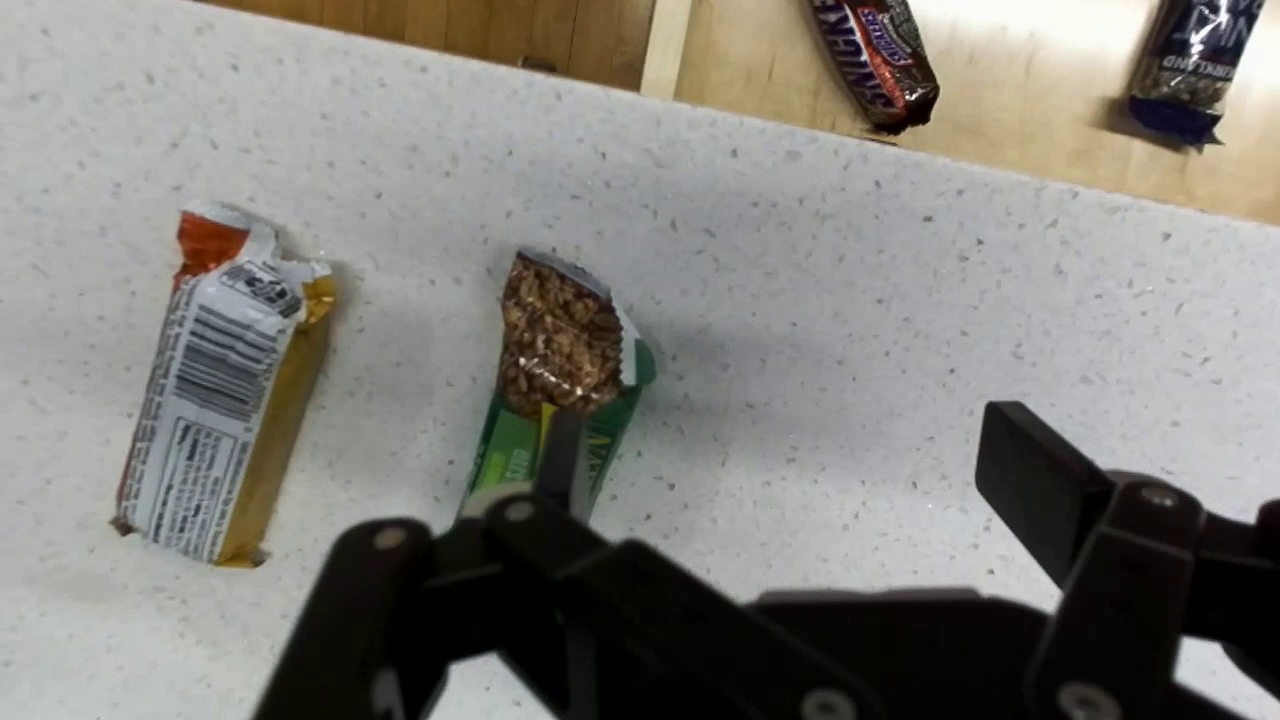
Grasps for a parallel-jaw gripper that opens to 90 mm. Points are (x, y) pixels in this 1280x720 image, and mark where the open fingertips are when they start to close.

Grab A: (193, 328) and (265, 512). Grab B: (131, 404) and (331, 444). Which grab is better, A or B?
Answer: B

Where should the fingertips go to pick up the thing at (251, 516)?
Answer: [[148, 359], [328, 438]]

